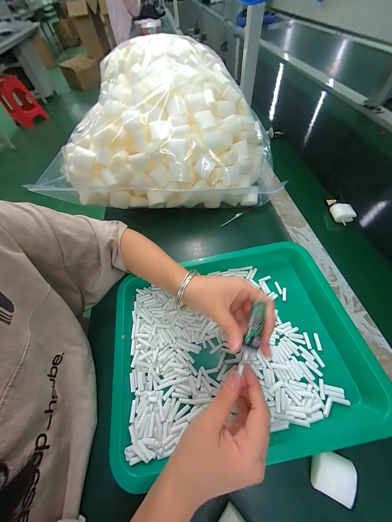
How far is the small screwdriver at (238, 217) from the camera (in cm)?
40.8
